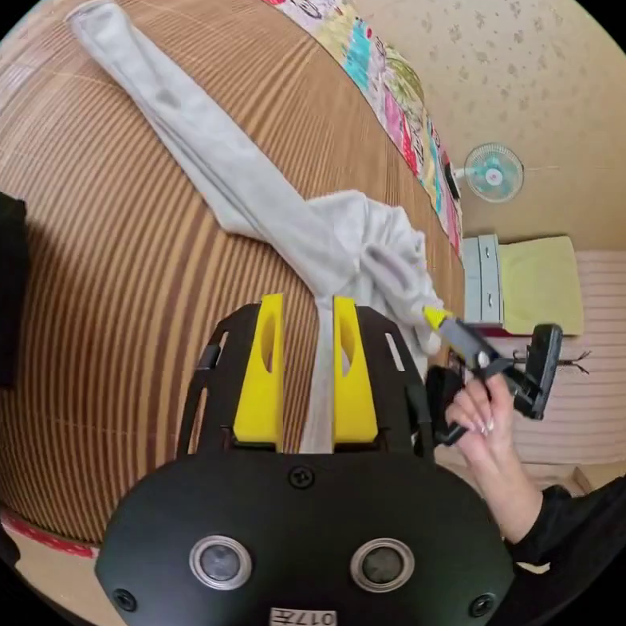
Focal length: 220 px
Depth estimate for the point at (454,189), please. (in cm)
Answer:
110.8 centimeters
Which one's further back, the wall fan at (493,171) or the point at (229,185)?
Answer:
The wall fan at (493,171)
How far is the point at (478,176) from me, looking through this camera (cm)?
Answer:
97.7 centimeters
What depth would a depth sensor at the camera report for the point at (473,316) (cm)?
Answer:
182.7 centimeters
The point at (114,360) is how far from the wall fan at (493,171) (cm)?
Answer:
167.1 centimeters
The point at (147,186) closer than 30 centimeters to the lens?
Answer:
Yes
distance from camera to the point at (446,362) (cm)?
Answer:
83.8 centimeters
